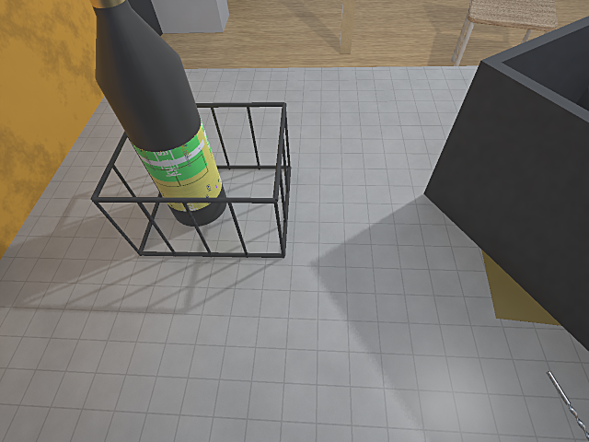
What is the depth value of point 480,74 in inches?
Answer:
14.0
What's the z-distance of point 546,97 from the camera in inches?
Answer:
12.2
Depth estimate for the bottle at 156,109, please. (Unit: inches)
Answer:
13.5
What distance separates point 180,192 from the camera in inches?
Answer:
17.5
